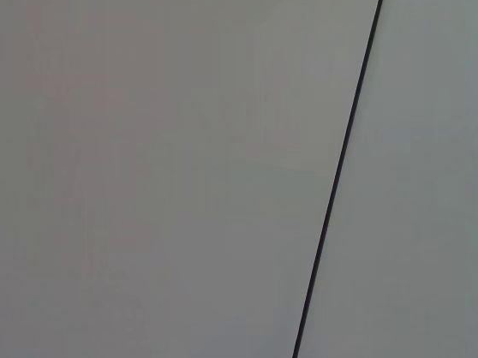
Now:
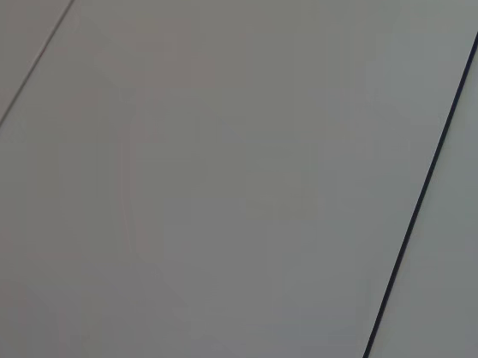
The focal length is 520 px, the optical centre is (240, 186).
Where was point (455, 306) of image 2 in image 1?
[375, 303]
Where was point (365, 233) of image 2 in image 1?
[281, 239]
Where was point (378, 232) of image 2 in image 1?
[294, 237]
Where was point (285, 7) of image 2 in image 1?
[178, 7]
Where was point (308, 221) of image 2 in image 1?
[223, 233]
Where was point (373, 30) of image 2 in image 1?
[270, 28]
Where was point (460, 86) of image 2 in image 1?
[361, 80]
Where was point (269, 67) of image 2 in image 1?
[166, 72]
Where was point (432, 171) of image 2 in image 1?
[341, 169]
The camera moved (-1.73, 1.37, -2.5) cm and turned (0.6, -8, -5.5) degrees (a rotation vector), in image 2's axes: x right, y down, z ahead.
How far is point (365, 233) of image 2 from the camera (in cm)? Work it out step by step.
Match in image 1: (281, 239)
Lens distortion: small
With the camera's turn undone = (281, 239) rotated by (-0.6, 8, 5.5) degrees = (350, 253)
Shift in y = 253 − 233 = 20 px
Pixels from centre = 253 − 186 = 67 px
Depth = (focal length × move down − pixels from centre × move ahead) ÷ shift = (520 × 1.37 − 67 × (-2.5)) ÷ 20 = (712.4 − (-167.5)) ÷ 20 = 879.9 ÷ 20 = 44.0 cm
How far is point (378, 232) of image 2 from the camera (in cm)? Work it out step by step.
Match in image 1: (294, 237)
Lens distortion: small
With the camera's turn undone = (294, 237) rotated by (-0.6, 8, 5.5) degrees = (363, 252)
Shift in y = 252 − 232 = 20 px
Pixels from centre = 252 − 186 = 66 px
Depth = (focal length × move down − pixels from centre × move ahead) ÷ shift = (520 × 1.37 − 66 × (-2.5)) ÷ 20 = (712.4 − (-165)) ÷ 20 = 877.4 ÷ 20 = 43.9 cm
